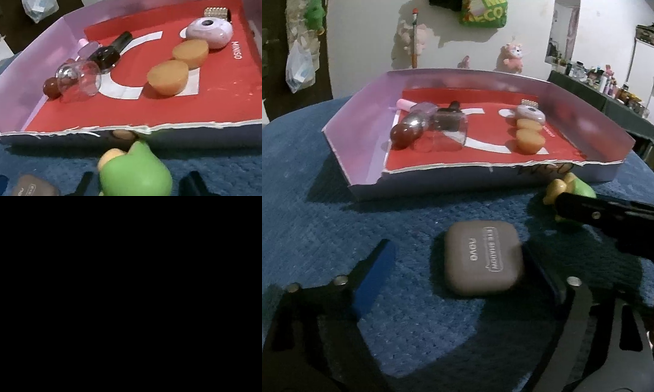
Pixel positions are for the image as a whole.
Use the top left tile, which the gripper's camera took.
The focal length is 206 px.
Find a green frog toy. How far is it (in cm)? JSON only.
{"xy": [135, 188], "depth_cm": 10.3}
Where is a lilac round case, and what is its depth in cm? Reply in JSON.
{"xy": [209, 32], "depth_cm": 18.9}
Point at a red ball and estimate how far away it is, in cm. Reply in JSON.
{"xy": [52, 88], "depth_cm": 23.8}
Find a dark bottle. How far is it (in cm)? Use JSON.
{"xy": [109, 54], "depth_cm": 23.9}
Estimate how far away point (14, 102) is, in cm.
22.7
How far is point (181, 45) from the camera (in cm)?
20.0
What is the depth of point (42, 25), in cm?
101.4
